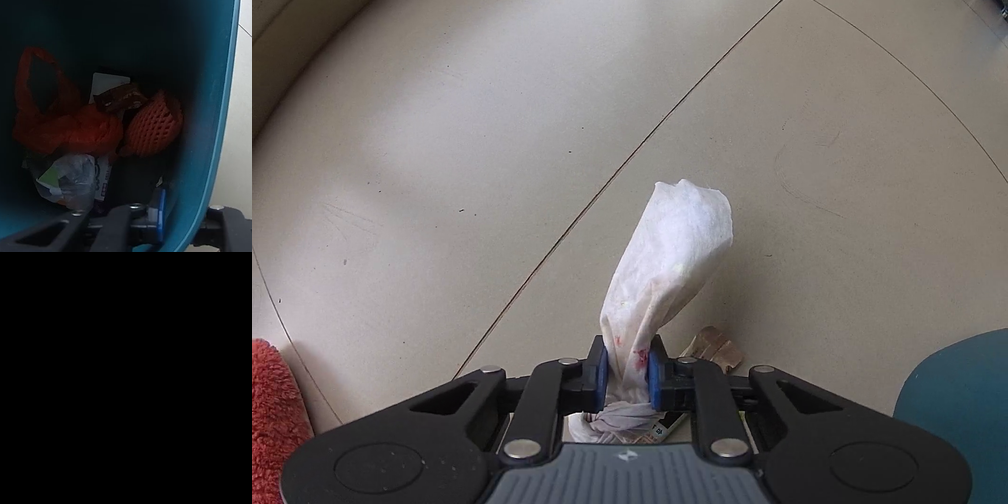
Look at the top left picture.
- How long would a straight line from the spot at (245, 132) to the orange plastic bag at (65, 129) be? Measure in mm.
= 270
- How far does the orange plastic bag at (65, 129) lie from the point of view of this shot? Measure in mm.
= 304
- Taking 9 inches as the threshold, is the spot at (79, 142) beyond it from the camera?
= yes
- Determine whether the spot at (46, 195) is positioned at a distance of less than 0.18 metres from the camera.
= no
